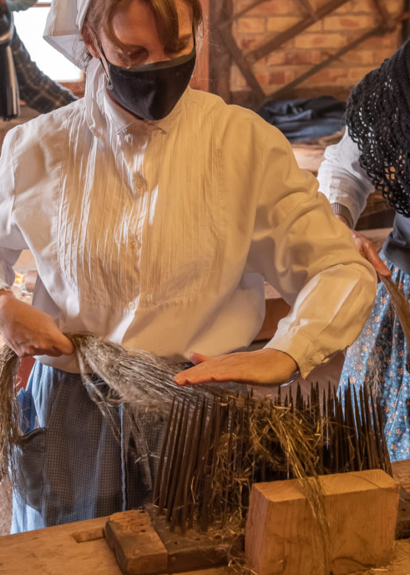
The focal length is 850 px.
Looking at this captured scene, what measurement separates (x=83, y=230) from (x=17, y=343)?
0.22 metres

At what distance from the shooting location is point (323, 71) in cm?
558

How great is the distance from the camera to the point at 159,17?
1.33 meters

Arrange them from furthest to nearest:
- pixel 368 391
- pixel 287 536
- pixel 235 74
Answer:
pixel 235 74, pixel 368 391, pixel 287 536

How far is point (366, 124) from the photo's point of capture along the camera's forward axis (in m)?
2.04

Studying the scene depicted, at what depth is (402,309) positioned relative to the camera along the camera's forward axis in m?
1.95

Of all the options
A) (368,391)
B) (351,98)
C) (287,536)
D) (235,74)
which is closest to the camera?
(287,536)

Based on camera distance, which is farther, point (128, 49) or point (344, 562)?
point (128, 49)

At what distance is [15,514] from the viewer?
1623 mm

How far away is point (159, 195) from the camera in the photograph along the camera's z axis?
1.44 meters

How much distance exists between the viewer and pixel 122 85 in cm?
140

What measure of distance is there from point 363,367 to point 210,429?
3.24 ft

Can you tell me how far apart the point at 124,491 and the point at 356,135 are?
3.53 feet

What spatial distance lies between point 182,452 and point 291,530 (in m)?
0.20

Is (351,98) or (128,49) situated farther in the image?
(351,98)

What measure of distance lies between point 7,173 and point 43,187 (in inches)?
2.9

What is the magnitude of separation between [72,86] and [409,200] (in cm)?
329

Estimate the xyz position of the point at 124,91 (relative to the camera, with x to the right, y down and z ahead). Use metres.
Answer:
(-0.13, -0.32, 1.40)

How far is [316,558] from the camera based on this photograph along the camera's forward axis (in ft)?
3.74

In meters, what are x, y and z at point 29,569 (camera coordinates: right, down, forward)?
(-0.24, 0.38, 1.14)

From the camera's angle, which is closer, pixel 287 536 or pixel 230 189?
pixel 287 536

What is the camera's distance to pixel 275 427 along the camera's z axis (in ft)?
3.94

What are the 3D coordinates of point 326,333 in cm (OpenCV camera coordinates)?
(20, 8, 139)
